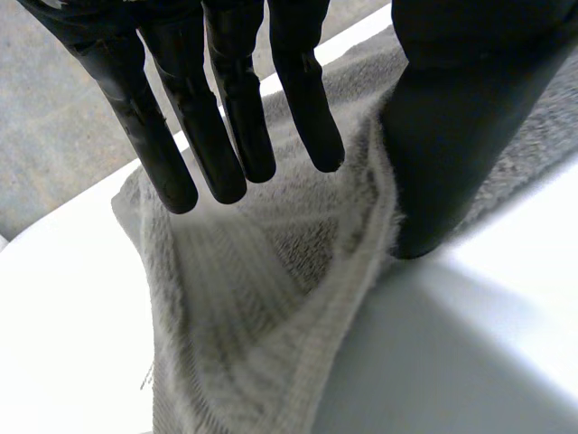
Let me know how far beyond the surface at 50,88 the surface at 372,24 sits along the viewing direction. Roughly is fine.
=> About 84 millimetres
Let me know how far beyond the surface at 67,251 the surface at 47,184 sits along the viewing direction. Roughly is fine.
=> About 166 millimetres
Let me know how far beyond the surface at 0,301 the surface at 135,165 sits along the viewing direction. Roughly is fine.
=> About 192 millimetres
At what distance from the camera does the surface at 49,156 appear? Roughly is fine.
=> About 560 millimetres
